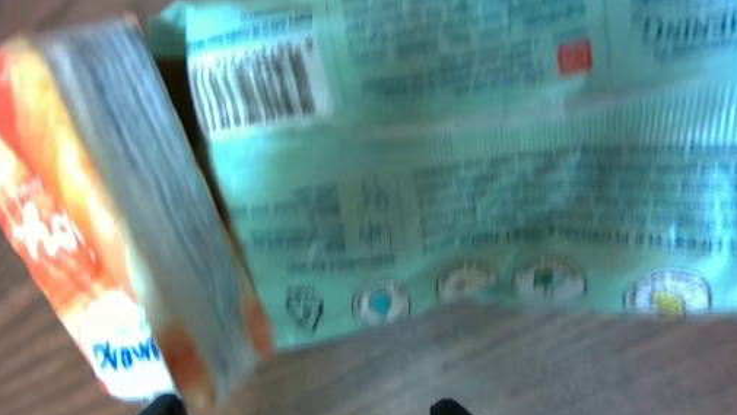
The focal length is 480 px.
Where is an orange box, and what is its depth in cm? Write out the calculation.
Location: (91, 237)
Edges: (20, 37), (175, 388)
Size in the image = sqrt((175 - 20)^2 + (388 - 37)^2) = 384 px
True size: about 6.7 cm
Depth = focal length * true size / size in the image = 480 * 6.7 / 384 = 8.4 cm
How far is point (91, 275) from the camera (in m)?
0.089
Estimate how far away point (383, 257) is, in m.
0.092
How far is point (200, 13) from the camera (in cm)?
7.9
